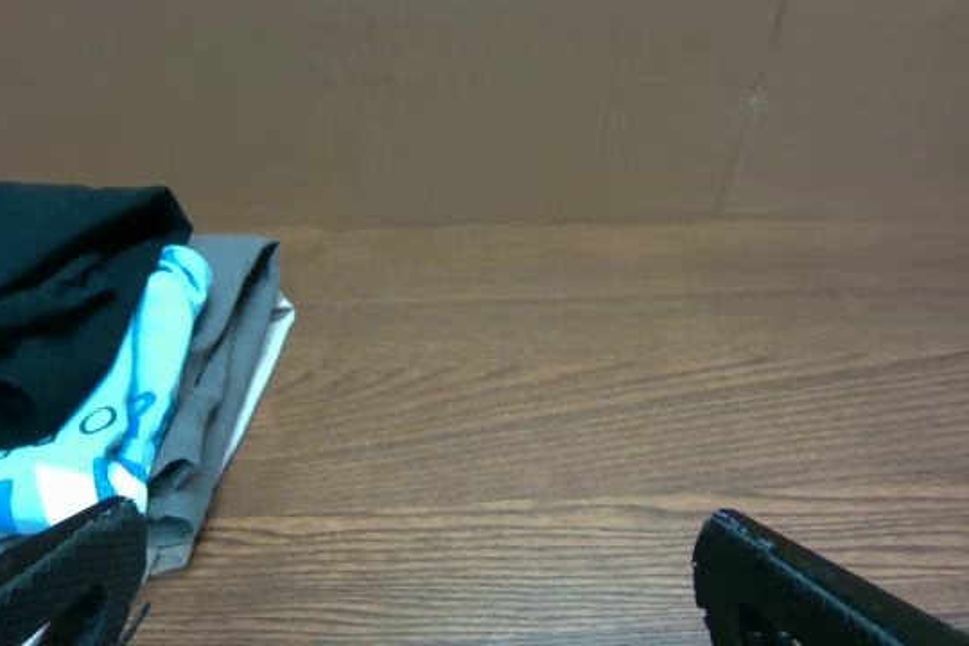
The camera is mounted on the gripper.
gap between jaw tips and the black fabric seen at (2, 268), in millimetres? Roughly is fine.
The gap is 270 mm.
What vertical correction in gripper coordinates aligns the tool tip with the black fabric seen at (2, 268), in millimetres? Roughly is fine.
The gripper should go 23 mm down.
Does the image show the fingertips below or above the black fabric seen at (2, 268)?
The fingertips appear below the black fabric seen at (2, 268) in the image.
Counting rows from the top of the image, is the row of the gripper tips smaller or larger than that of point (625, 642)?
The row number is smaller for the gripper tips.
